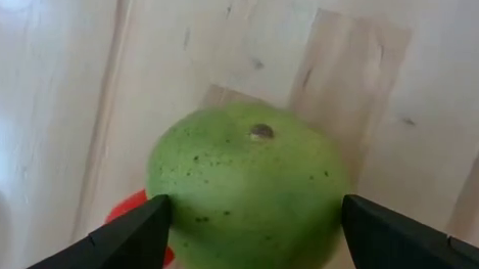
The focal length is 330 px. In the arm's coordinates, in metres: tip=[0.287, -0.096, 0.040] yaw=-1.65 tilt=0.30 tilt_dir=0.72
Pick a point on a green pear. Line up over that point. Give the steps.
Green pear: at (247, 208)
Going straight down, the gripper lands at: (259, 207)
Offset right in the image ≈ -0.001 m
Offset up in the image ≈ 0.004 m
Image right, in the arm's axes = (cos(yaw), sin(yaw)) = (cos(-1.65), sin(-1.65)) = (-0.079, -0.997)
Image up, in the arm's axes = (-sin(yaw), cos(yaw)) = (0.997, -0.079)
Move = offset right * image right + offset up * image up = -0.001 * (-0.079, -0.997) + 0.004 * (0.997, -0.079) = (0.004, 0.001) m
New position = tip + move = (0.287, -0.096) + (0.004, 0.001) = (0.291, -0.095) m
Distance to move = sqrt(0.004^2 + 0.001^2) = 0.004 m
Lined up before the move (within 0.02 m)? 0.004 < 0.02, so yes
